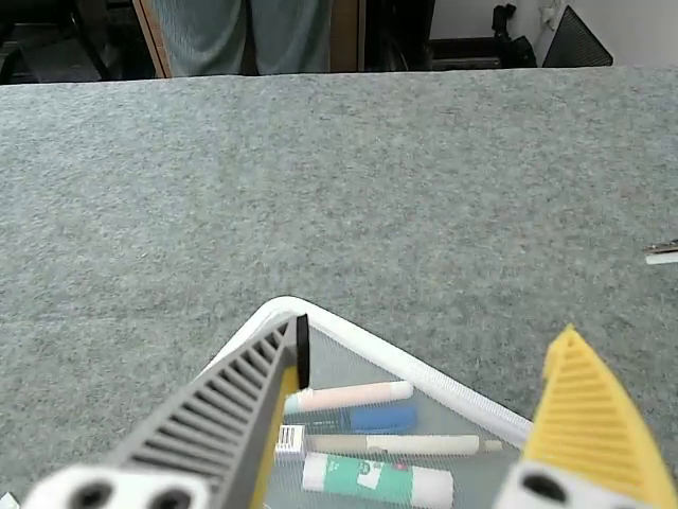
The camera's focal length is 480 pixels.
### Depth to the pouch seen at column 423, row 373, please. (in centimetres) Round it. Tell me briefly.
About 31 centimetres from the camera.

### Check whether the distance from the camera to the spot at pixel column 548, row 120 is below 30 centimetres.
no

### Is it the spot at pixel column 231, row 109 or the spot at pixel column 99, row 337 that's farther from the camera? Tell me briefly.
The spot at pixel column 231, row 109 is more distant.

### As seen in the photo, which lies farther from the camera: the spot at pixel column 496, row 287 or the spot at pixel column 396, row 56? Tell me briefly.
The spot at pixel column 396, row 56 is further away.

